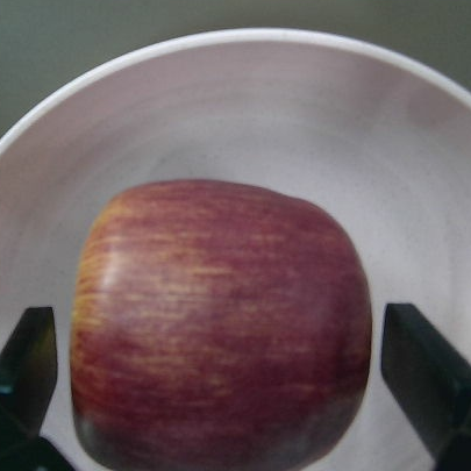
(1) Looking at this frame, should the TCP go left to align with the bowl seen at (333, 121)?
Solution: no
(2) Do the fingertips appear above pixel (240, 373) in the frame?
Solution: yes
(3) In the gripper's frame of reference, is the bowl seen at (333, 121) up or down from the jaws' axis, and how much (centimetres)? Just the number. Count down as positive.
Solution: -5.7
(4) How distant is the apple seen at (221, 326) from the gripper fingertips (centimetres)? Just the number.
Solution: 5.3
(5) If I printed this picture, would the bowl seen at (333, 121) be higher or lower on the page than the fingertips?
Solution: higher
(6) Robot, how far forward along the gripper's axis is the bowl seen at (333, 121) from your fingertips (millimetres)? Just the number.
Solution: 14
